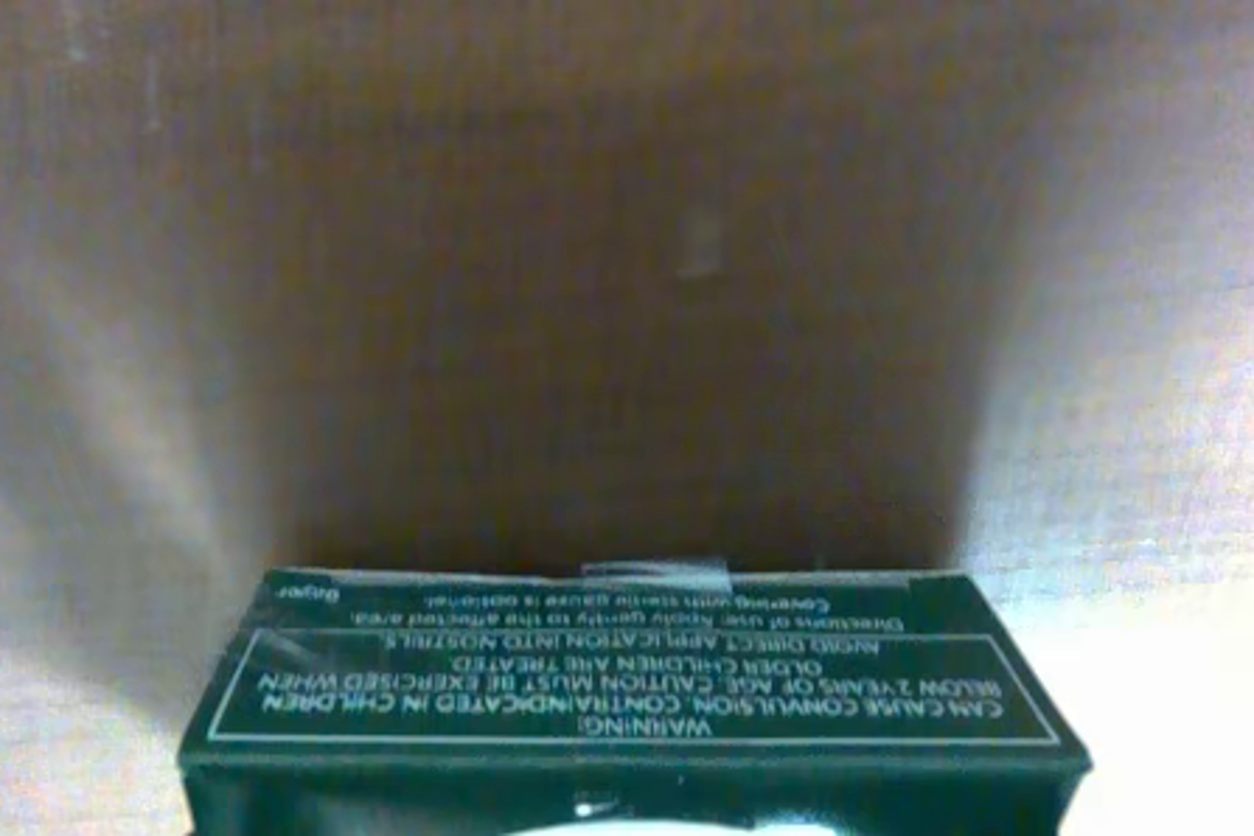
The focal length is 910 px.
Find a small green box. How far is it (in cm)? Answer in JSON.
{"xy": [663, 789], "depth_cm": 5.9}
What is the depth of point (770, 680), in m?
0.065
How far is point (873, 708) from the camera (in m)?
0.063
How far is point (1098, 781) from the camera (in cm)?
10.2
